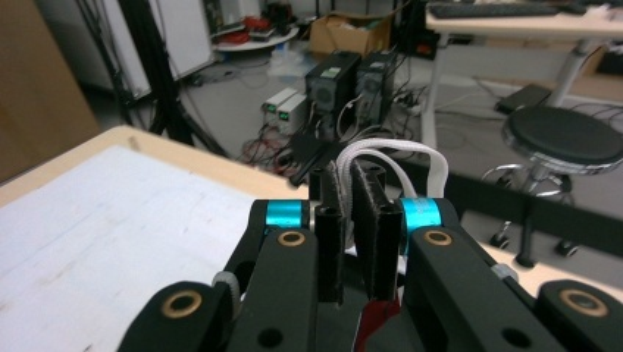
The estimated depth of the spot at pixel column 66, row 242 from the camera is 0.41 metres.
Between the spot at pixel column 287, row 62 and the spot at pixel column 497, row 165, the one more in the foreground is the spot at pixel column 497, row 165.
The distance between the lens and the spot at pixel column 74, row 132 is 1.71 metres.
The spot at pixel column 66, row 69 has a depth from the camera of 1.60 metres.
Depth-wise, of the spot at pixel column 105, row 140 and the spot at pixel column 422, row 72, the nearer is the spot at pixel column 105, row 140.
